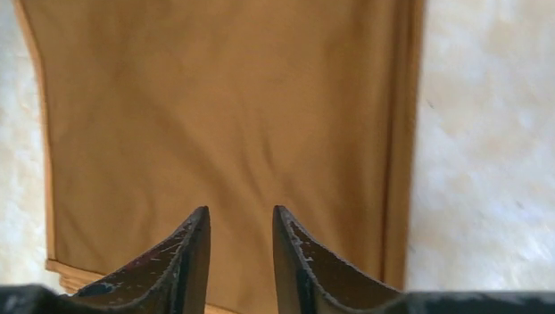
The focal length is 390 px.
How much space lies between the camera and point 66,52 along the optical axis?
0.261 m

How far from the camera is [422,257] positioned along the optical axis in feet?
0.615

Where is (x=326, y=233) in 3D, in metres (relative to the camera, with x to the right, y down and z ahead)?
(0.025, 0.040, 0.203)

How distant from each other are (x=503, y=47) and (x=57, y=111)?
0.901ft

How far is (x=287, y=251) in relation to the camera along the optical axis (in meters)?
0.098

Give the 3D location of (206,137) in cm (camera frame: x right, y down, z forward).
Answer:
(-4.2, -1.1, 22.3)

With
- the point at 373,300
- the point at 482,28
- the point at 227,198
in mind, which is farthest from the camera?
the point at 227,198

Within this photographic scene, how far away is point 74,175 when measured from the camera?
26.5 centimetres

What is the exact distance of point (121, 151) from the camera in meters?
0.248

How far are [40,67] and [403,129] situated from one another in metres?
0.253

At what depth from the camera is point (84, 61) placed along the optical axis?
0.256m

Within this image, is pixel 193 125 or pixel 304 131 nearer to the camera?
pixel 304 131

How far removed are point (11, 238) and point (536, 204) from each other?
35.8 cm

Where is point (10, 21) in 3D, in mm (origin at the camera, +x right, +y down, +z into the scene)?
(-204, -103, 280)

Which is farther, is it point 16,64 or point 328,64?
point 16,64

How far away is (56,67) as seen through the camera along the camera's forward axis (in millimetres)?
266

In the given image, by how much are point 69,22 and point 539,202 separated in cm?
29.2

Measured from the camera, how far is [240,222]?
0.722 ft

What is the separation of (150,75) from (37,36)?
113mm

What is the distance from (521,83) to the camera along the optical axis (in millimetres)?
167

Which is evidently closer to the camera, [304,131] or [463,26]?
[463,26]

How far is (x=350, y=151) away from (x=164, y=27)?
0.129 m

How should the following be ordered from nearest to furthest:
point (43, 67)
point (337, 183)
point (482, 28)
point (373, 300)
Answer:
point (373, 300) < point (482, 28) < point (337, 183) < point (43, 67)
